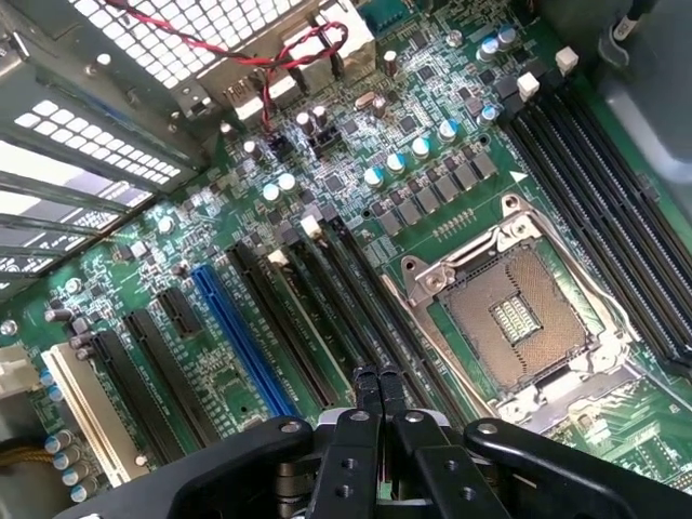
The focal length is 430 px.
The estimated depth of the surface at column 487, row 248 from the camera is 20 cm.
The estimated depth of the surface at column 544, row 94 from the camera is 19 cm.
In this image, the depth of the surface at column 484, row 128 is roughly 20 cm.
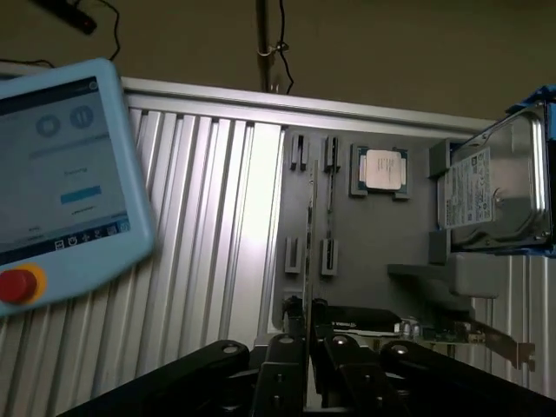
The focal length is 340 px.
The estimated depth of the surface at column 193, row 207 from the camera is 37 cm.
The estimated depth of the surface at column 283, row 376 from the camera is 9 cm.
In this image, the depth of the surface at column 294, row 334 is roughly 12 cm.
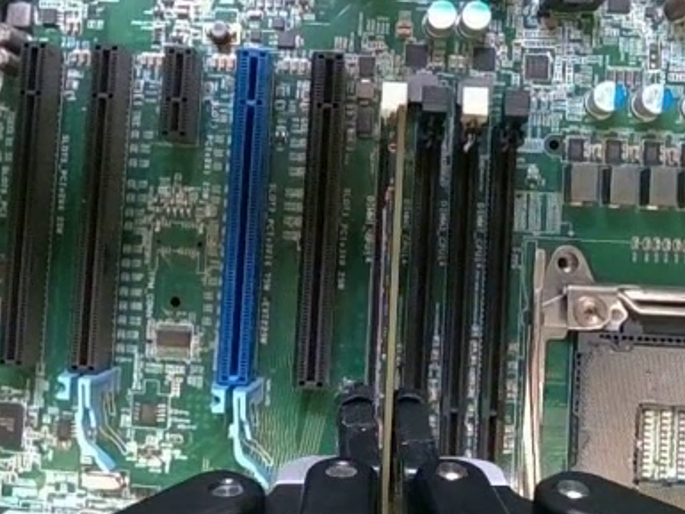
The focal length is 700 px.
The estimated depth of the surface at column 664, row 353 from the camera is 19 cm.
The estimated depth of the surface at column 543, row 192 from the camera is 19 cm.
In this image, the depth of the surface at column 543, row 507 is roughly 10 cm.
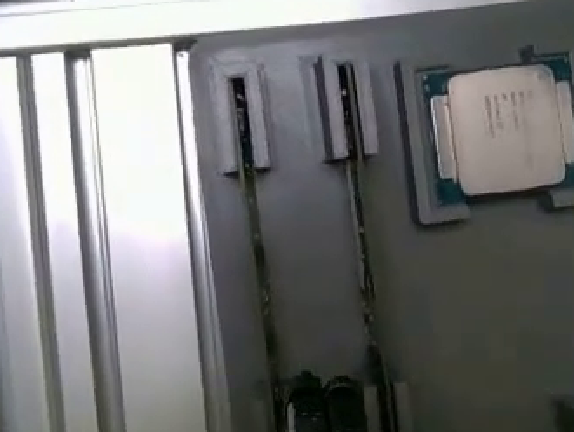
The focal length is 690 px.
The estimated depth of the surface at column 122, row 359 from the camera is 25 cm.
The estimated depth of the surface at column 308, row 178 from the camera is 24 cm.
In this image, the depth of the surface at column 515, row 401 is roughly 25 cm.
